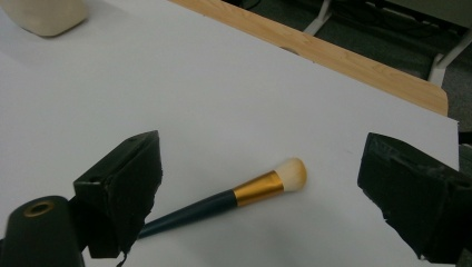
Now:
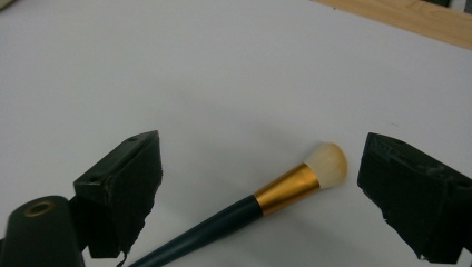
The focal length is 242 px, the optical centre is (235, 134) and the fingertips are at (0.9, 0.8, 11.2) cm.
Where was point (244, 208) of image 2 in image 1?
[223, 198]
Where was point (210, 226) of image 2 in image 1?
[194, 209]
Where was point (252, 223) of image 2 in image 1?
[228, 211]
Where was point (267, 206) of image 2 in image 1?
[241, 199]
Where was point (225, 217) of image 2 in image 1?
[207, 203]
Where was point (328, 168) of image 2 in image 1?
[290, 175]
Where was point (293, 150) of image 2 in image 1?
[267, 162]
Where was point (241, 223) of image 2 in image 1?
[219, 209]
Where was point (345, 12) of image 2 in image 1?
[322, 66]
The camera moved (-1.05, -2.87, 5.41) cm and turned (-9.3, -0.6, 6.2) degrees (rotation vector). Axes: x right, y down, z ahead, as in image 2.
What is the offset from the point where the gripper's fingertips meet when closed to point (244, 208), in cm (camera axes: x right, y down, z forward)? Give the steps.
Same point in image 1: (223, 198)
Lens distortion: small
Corrected for the turn = (223, 198) rotated by (9.3, 0.6, -6.2) degrees = (231, 158)
Shift in y = 158 - 208 = -50 px
Pixels from centre = 158 - 134 = 24 px
Depth = (focal length × move down - pixels from centre × move ahead) / shift = (242 × (-2.87) - 24 × 5.41) / (-50) = (-694.54 - 129.84) / (-50) = -824.38 / (-50) = 16.5 cm
Right of the camera = (x - centre x) × depth / focal length = (244 - 235) × 16.5 / 242 = 0.6 cm
Down from the camera = (y - centre y) × depth / focal length = (208 - 134) × 16.5 / 242 = 5.0 cm
From the fingertips = (right, down, depth) - fingertips = (0.6, 5.0, 16.5) - (0.9, 0.8, 11.2) = (-0.3, 4.2, 5.3) cm
Between the fingers? no
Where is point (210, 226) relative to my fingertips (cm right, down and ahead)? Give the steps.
Same point in image 1: (194, 209)
Lens distortion: small
Corrected for the turn = (194, 209) rotated by (9.3, 0.6, -6.2) degrees = (204, 171)
Shift in y = 171 - 226 = -55 px
Pixels from centre = 171 - 134 = 37 px
Depth = (focal length × move down - pixels from centre × move ahead) / shift = (242 × (-2.87) - 37 × 5.41) / (-55) = (-694.54 - 200.17) / (-55) = -894.71 / (-55) = 16.3 cm
Right of the camera = (x - centre x) × depth / focal length = (210 - 235) × 16.3 / 242 = -1.7 cm
Down from the camera = (y - centre y) × depth / focal length = (226 - 134) × 16.3 / 242 = 6.2 cm
From the fingertips = (right, down, depth) - fingertips = (-1.7, 6.2, 16.3) - (0.9, 0.8, 11.2) = (-2.6, 5.4, 5.1) cm
Between the fingers? no
